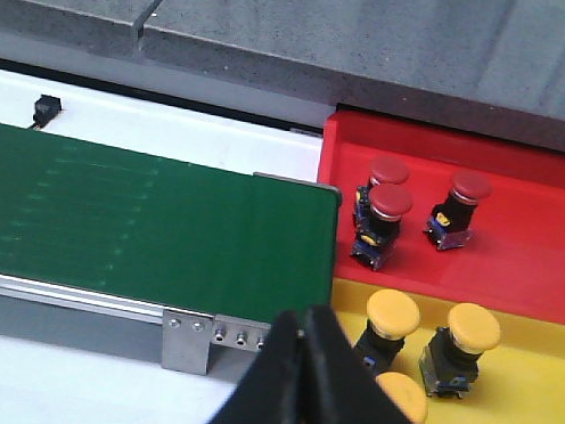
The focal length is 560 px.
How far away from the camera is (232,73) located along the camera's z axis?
0.613 metres

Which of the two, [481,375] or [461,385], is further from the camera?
[481,375]

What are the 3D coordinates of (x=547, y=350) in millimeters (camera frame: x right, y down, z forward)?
(223, 116, 471)

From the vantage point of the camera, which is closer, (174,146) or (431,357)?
(431,357)

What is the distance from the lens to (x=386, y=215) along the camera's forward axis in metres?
0.473

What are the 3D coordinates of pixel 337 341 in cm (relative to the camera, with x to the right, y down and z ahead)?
(1.0, 2.2, 9.7)

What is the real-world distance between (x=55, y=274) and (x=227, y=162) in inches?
10.30

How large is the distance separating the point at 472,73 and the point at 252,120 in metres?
0.259

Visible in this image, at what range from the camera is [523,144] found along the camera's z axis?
2.073 feet

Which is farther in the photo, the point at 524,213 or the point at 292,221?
the point at 524,213

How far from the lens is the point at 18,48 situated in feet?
2.100

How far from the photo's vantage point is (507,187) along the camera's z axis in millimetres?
638

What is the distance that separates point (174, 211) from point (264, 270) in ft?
0.288

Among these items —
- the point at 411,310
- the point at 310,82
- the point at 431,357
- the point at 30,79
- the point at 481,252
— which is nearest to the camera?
the point at 411,310

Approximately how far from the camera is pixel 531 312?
1.522 ft

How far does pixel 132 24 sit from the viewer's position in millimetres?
591

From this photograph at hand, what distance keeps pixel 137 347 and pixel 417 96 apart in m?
0.378

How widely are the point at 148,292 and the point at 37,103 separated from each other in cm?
33.5

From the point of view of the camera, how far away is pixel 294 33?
63.6 centimetres

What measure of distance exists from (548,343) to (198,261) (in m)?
0.299

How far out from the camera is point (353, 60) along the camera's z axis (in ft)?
2.003

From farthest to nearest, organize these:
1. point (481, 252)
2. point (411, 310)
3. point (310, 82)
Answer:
point (310, 82) → point (481, 252) → point (411, 310)

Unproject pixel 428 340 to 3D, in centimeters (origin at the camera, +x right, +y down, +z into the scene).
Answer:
(12.3, 10.8, 47.1)
